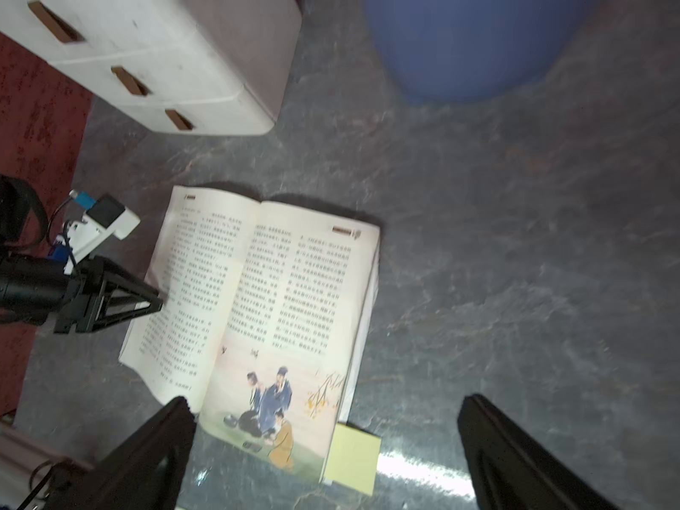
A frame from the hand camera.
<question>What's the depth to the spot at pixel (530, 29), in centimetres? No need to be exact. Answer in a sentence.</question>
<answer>The spot at pixel (530, 29) appears at a camera distance of 23 centimetres.</answer>
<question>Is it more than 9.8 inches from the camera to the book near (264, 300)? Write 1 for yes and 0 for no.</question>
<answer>1</answer>
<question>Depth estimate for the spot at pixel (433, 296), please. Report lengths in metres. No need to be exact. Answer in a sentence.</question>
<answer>Relative to the camera, the spot at pixel (433, 296) sits at a depth of 0.31 metres.</answer>
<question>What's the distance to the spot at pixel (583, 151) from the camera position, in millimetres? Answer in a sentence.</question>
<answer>The depth of the spot at pixel (583, 151) is 291 millimetres.</answer>
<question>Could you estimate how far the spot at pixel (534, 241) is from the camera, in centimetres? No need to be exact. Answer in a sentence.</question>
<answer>The spot at pixel (534, 241) appears at a camera distance of 29 centimetres.</answer>
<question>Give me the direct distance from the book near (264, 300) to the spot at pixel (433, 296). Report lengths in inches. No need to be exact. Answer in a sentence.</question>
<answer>The distance from the book near (264, 300) to the spot at pixel (433, 296) is 7 inches.</answer>
